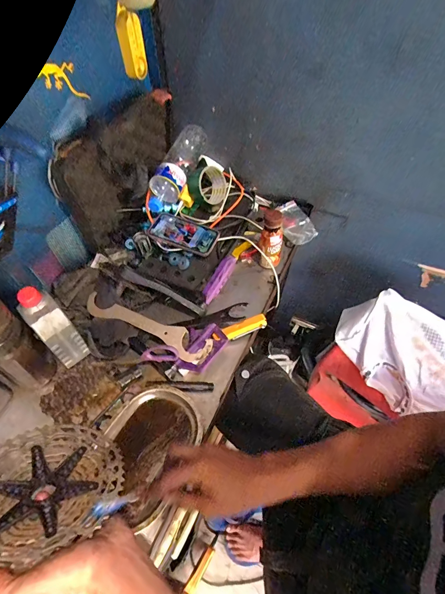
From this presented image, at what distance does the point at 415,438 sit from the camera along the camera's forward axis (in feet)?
1.222

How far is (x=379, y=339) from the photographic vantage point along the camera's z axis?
814mm

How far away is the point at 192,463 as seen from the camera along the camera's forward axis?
0.403 meters

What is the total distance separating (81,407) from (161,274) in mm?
305

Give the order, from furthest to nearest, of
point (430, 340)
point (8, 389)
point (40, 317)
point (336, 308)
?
point (336, 308) > point (430, 340) > point (8, 389) > point (40, 317)

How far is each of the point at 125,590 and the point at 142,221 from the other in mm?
658

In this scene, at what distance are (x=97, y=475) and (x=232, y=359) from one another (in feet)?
1.015

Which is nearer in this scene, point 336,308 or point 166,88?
point 166,88

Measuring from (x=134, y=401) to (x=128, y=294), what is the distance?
0.773 ft

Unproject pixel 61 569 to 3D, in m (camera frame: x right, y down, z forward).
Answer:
(-0.161, 0.272, 0.313)

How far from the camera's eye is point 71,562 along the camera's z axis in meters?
0.319

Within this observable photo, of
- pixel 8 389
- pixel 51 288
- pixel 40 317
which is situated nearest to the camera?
pixel 40 317

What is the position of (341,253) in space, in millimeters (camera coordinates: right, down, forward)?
(373, -137, 983)

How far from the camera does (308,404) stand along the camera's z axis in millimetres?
566

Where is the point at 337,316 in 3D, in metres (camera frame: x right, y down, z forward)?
(0.438, 0.075, 1.191)

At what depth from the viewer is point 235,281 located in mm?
745

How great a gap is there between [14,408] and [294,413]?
1.701 feet

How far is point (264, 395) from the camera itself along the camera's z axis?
22.94 inches

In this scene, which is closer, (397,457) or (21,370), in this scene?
(397,457)

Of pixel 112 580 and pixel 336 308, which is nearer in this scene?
pixel 112 580

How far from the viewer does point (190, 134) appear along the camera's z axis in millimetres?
830

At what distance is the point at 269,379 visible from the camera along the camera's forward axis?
586 millimetres

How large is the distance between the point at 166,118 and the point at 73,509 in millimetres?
760
